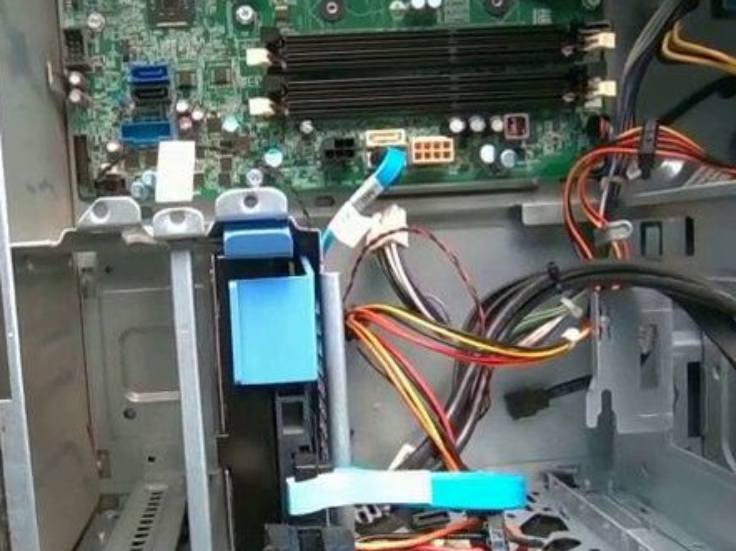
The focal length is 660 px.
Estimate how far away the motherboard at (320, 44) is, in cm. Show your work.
Physical size ~ 23.6 cm
Endpoints: (64, 44), (611, 44)
Size in the image = 611 - 64 = 547 px
Depth = focal length * physical size / size in the image = 660 * 23.6 / 547 = 28.5 cm
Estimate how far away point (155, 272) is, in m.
0.313
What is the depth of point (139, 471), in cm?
31.9
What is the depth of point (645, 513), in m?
0.287
